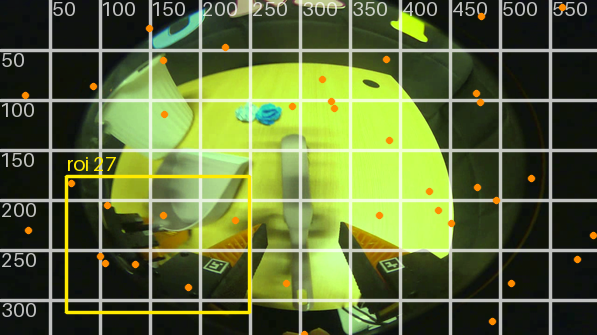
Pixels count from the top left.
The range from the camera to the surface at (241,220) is seven inches.
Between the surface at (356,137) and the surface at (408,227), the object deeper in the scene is the surface at (356,137).
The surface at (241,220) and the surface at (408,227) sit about ten inches from each other.
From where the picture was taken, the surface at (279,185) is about eight inches away.
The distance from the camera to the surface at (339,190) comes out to eight inches.
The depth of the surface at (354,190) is eight inches.
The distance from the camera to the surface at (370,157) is eight inches.
